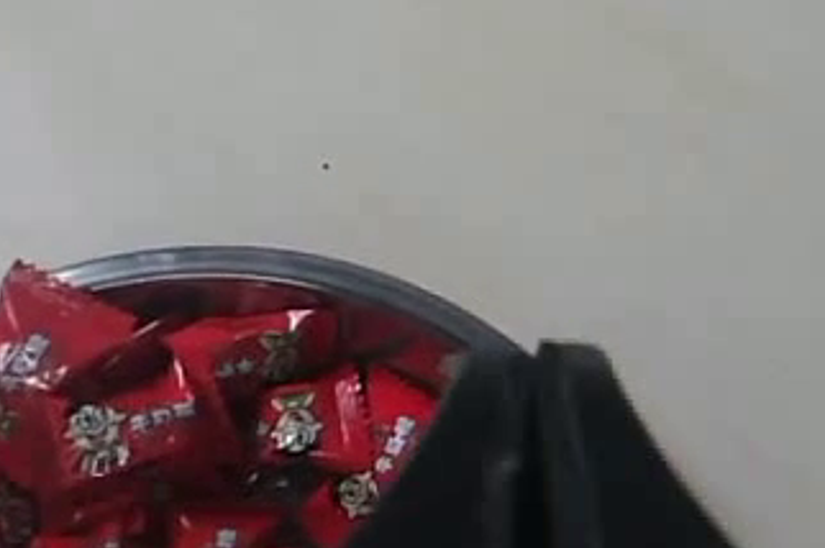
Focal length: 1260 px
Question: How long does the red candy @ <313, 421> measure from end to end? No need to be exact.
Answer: Around 3 cm, longest side.

